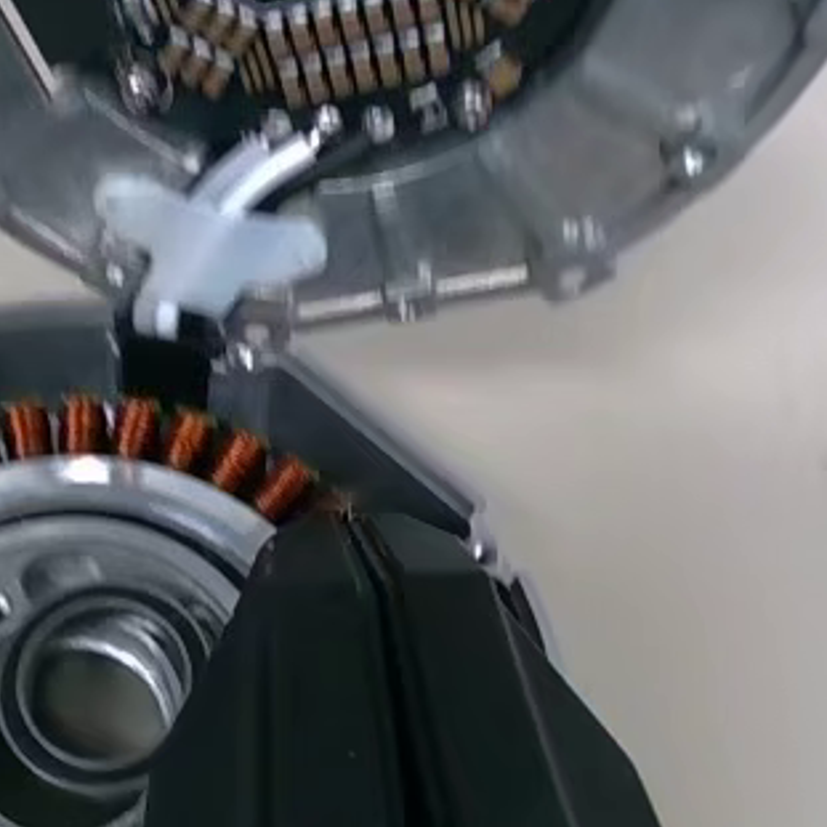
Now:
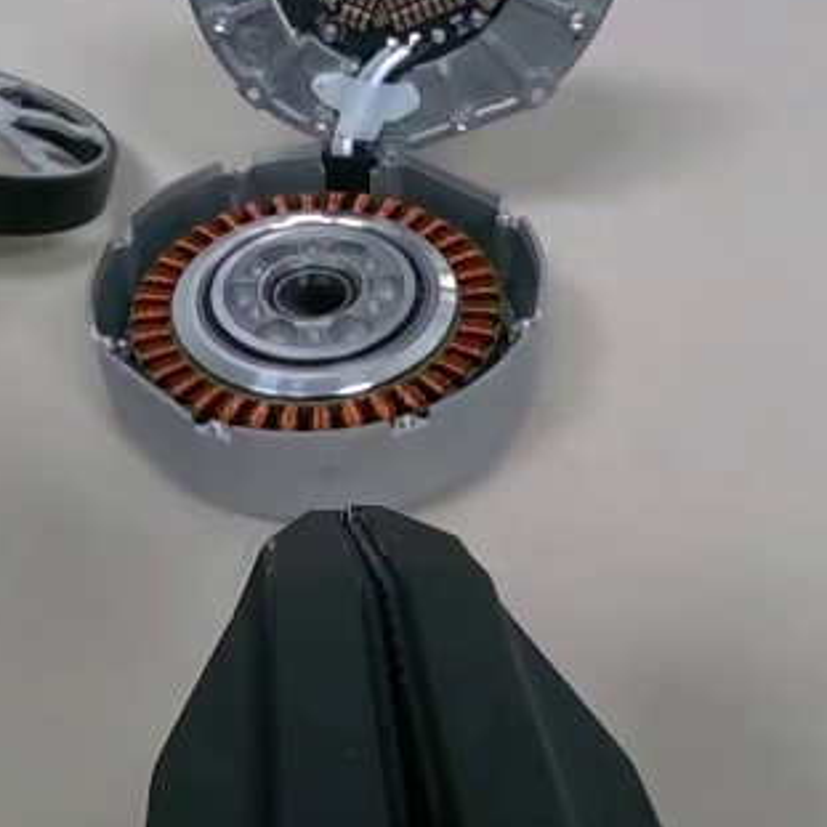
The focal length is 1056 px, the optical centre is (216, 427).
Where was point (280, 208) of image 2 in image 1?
[22, 441]
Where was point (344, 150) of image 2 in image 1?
[159, 324]
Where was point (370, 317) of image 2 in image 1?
hidden
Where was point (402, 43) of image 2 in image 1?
[300, 131]
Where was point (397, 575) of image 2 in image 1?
on the gripper
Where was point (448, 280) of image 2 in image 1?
hidden
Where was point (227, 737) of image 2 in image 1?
on the gripper
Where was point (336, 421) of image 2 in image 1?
out of view
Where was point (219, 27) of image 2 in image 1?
out of view
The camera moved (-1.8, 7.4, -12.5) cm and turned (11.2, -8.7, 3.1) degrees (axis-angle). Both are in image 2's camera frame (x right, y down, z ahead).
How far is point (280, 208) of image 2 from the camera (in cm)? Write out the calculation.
In image 1: (22, 441)
Lens distortion: small
Corrected for the turn = (22, 441) rotated by (-11.2, 8.7, -3.1) degrees = (189, 655)
Shift in y = 655 − 208 = 447 px
Pixels from centre = 655 − 427 = 228 px
Depth = (focal length × move down − pixels from centre × move ahead) / shift = (1056 × 7.4 − 228 × (-12.5)) / 447 = (7814.4 − (-2850)) / 447 = 10664.4 / 447 = 23.9 cm
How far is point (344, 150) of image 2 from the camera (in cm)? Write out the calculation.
In image 1: (159, 324)
Lens distortion: small
Corrected for the turn = (159, 324) rotated by (-11.2, 8.7, -3.1) degrees = (320, 530)
Shift in y = 530 − 150 = 380 px
Pixels from centre = 530 − 427 = 103 px
Depth = (focal length × move down − pixels from centre × move ahead) / shift = (1056 × 7.4 − 103 × (-12.5)) / 380 = (7814.4 − (-1287.5)) / 380 = 9101.9 / 380 = 24.0 cm
